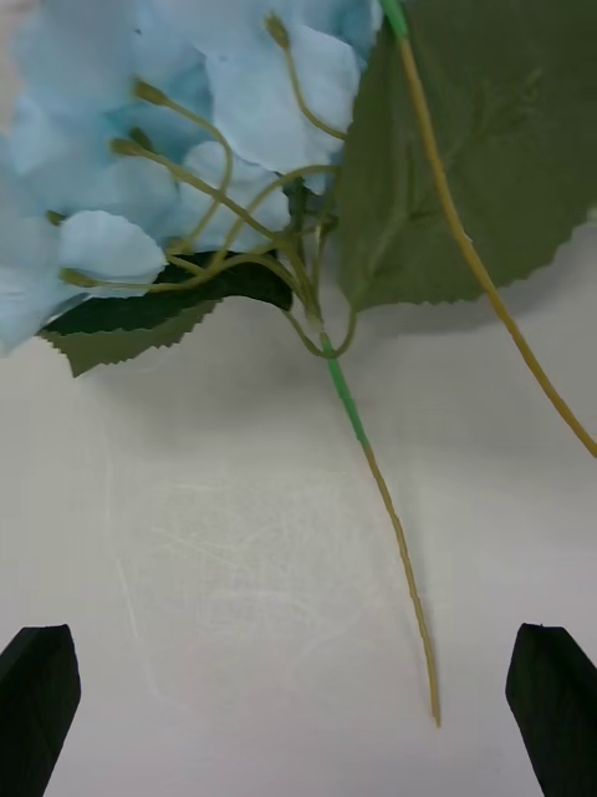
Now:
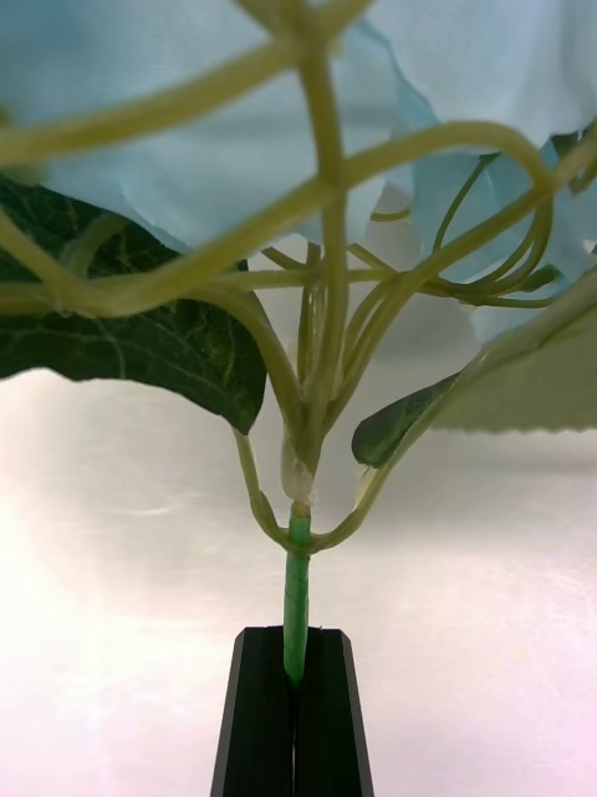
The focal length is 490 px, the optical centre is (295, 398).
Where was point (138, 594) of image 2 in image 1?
[141, 442]
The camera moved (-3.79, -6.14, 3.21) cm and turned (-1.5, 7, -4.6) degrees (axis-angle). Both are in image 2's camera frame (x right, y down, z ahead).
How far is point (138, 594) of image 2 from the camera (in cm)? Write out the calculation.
Match in image 1: (141, 442)
Lens distortion: small
Corrected for the turn = (141, 442) rotated by (1.5, -7, 4.6) degrees = (70, 415)
Disparity in y = 415 - 594 = -179 px
Pixels from centre = 415 - 398 = 17 px
Depth = (focal length * move down - pixels from centre * move ahead) / disparity = (490 * (-6.14) - 17 * 3.21) / (-179) = (-3008.6 - 54.57) / (-179) = -3063.17 / (-179) = 17.1 cm
